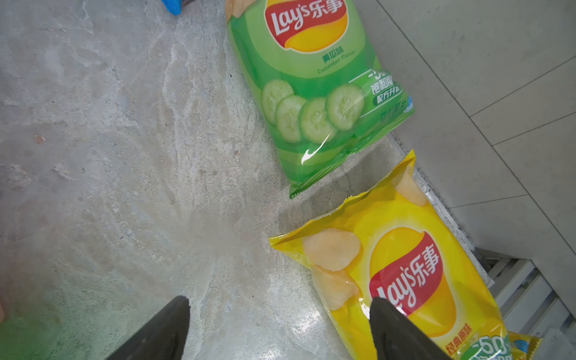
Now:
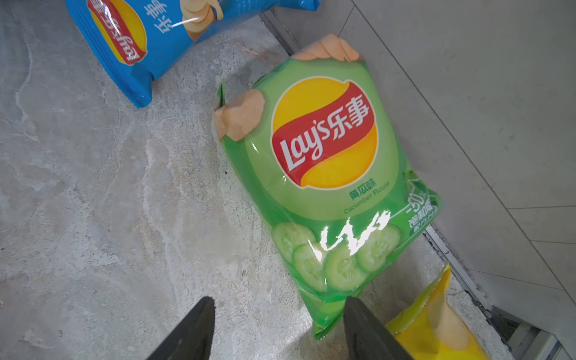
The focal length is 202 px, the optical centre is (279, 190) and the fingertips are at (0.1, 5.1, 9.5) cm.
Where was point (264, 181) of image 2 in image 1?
[256, 45]
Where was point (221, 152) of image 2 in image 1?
[229, 60]
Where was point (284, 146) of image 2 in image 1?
[274, 17]
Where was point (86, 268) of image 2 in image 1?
[111, 126]
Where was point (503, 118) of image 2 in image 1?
[453, 21]
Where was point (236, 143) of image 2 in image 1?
[238, 19]
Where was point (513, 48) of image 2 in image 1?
out of view
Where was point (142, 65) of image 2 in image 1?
out of view
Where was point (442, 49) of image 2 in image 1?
out of view
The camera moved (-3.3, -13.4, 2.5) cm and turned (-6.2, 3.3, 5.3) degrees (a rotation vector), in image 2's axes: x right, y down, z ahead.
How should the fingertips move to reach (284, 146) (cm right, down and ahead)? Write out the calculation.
Same point in image 1: (274, 17)
Lens distortion: small, but non-square pixels can throw off triangulation
Estimated depth ≈ 13.9 cm
Right of the camera ≈ 0.4 cm
Down from the camera ≈ -2.8 cm
From the fingertips = (right, down, depth) − fingertips = (0.4, -2.8, 13.9) − (0.1, 5.1, 9.5) = (0.3, -7.9, 4.4) cm
Is that point where the fingertips would close? no
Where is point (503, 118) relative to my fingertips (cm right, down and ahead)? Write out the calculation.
Same point in image 1: (453, 21)
Lens distortion: small
Without the rotation = (453, 21) rotated by (6.2, -3.3, -5.3) degrees = (433, -27)
Shift in y = -27 − 118 = -145 px
Pixels from centre = -27 − 190 = -217 px
Depth = (focal length × move down − pixels from centre × move ahead) / shift = (202 × (-13.4) − (-217) × 2.5) / (-145) = (-2706.8 − (-542.5)) / (-145) = -2164.3 / (-145) = 14.9 cm
Right of the camera ≈ 16.6 cm
Down from the camera ≈ -5.0 cm
From the fingertips = (right, down, depth) − fingertips = (16.6, -5.0, 14.9) − (0.1, 5.1, 9.5) = (16.5, -10.1, 5.4) cm
Is that point where the fingertips would close? no
